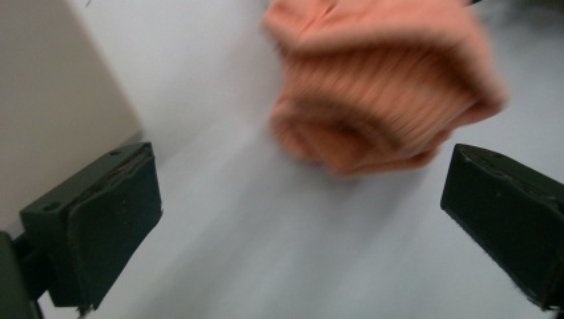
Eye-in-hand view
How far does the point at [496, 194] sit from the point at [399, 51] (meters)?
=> 0.059 m
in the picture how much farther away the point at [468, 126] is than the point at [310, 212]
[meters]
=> 0.039 m
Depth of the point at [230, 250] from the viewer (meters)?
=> 0.137 m
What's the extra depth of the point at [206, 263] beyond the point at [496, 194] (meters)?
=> 0.065 m
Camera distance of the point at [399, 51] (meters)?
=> 0.102 m
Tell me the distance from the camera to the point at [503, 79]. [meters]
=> 0.215 m
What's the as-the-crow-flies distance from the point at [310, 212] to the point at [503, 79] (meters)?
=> 0.187 m
